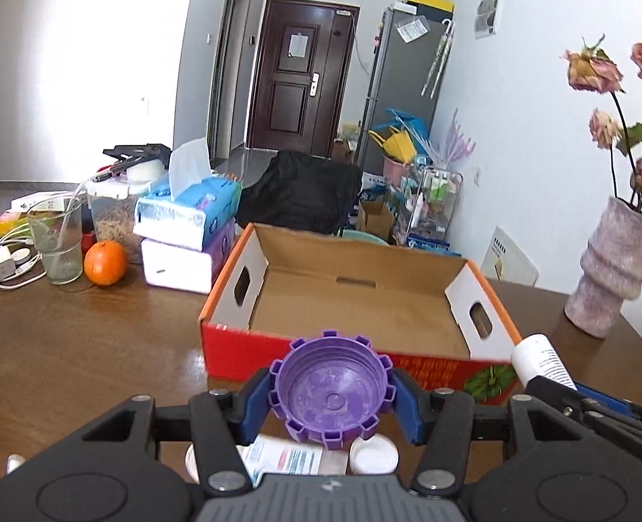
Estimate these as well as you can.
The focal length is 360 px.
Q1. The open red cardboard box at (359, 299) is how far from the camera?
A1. Estimated at 49.6 centimetres.

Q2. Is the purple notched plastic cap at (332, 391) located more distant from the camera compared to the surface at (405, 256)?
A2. no

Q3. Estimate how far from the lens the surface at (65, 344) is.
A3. About 32.3 centimetres from the camera.

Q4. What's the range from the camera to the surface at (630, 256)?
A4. Roughly 41.9 centimetres from the viewpoint.

